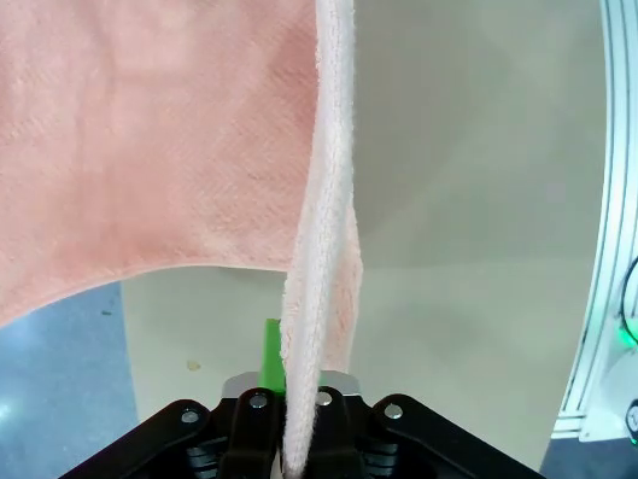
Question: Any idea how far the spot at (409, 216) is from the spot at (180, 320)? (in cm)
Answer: around 31.5cm

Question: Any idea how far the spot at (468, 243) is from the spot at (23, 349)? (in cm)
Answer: around 208.7cm

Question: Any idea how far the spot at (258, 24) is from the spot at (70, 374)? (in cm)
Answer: around 185.2cm

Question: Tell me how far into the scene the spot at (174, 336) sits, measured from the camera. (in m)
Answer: around 0.549m

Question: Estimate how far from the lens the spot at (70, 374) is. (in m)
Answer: around 1.701m

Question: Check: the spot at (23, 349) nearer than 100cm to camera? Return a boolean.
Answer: false

